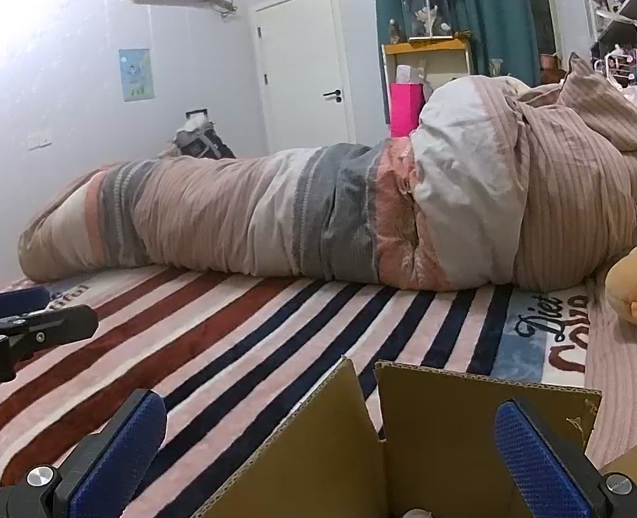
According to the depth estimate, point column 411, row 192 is 0.62 m from the camera.
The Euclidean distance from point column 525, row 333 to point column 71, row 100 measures 2.73 m.
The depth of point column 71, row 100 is 2.06 m.
